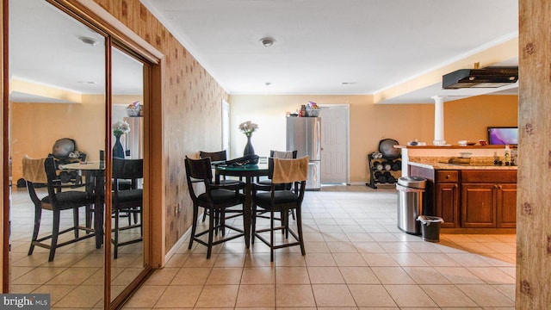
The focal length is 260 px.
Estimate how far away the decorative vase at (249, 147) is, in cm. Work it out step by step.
Edges: (246, 135), (249, 155)
Actual size ≈ 25.9 cm
Size in pixels = sqrt((249 - 246)^2 + (155 - 135)^2) = 20 px
Depth = focal length * actual size / size in pixels = 260 * 25.9 / 20 = 336.7 cm
